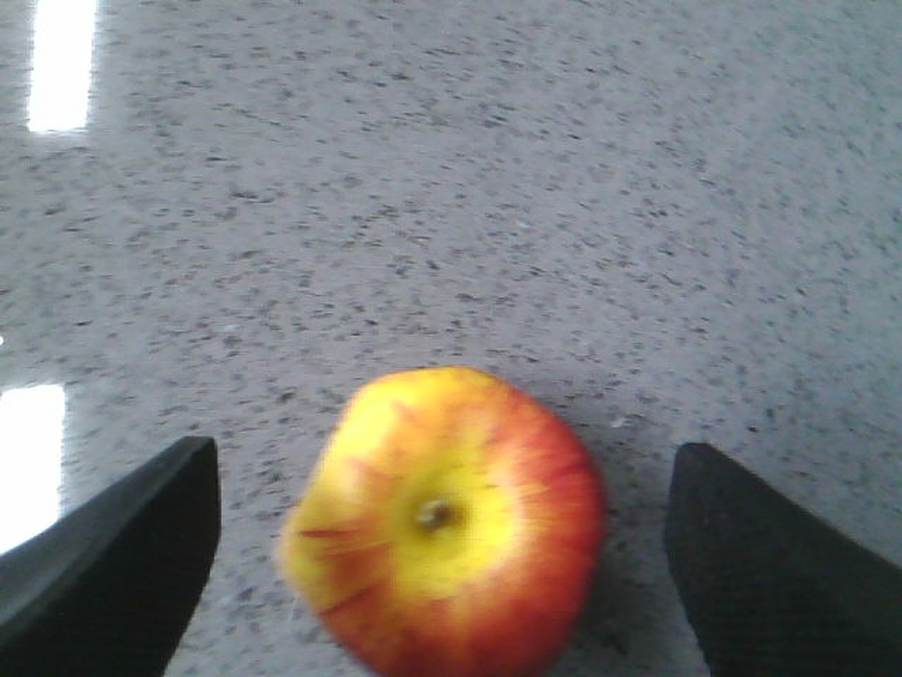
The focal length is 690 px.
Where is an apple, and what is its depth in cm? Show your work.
Location: (451, 528)
Opposite edges: (319, 462), (582, 603)
Size in pixels = √((582 − 319)² + (603 − 462)²) = 298 px
Physical size ≈ 5.8 cm
Distance from the camera = focal length × physical size ÷ size in pixels = 690 × 5.8 ÷ 298 = 13.4 cm
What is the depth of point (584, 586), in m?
0.136
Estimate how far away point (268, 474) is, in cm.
19.9
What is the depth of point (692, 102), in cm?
24.8
